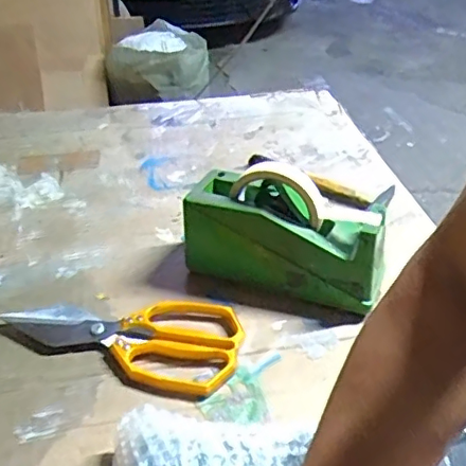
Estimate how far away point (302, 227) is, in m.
0.58
